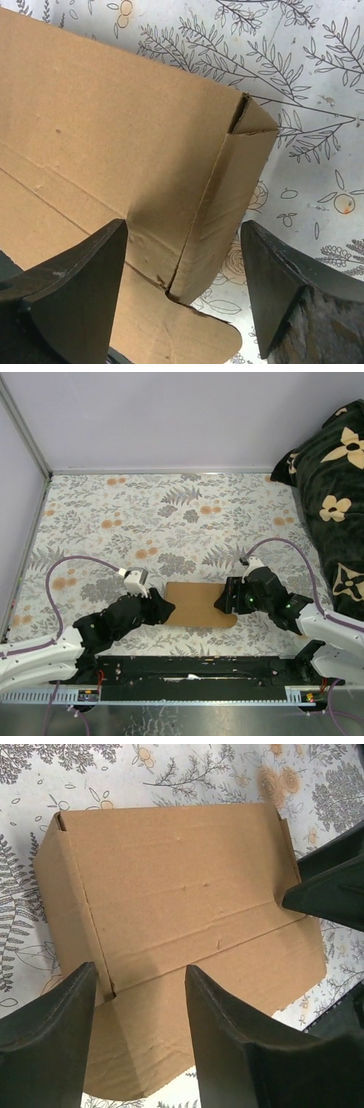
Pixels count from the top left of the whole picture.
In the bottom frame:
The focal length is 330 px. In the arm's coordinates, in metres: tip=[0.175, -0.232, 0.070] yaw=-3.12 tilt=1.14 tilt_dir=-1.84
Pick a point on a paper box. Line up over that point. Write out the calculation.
Paper box: pixel (180, 888)
Spot straight below the gripper: (131, 971)
Gap right in the picture: about 0.032 m
Gap up in the picture: about 0.047 m
Picture right, in the arm's axes = (cos(yaw), sin(yaw)) = (cos(-3.12), sin(-3.12)) = (-1.000, -0.022)
Picture up, in the arm's axes = (-sin(yaw), cos(yaw)) = (0.022, -1.000)
Move = gap right * picture right + gap up * picture up = 0.032 * (-1.000, -0.022) + 0.047 * (0.022, -1.000) = (-0.031, -0.048) m
Target = tip + move = (0.175, -0.232) + (-0.031, -0.048) = (0.144, -0.280) m
Distance to move = sqrt((-0.031)^2 + (-0.048)^2) = 0.057 m
Already lined up (within 0.02 m)? 0.057 >= 0.02, so no
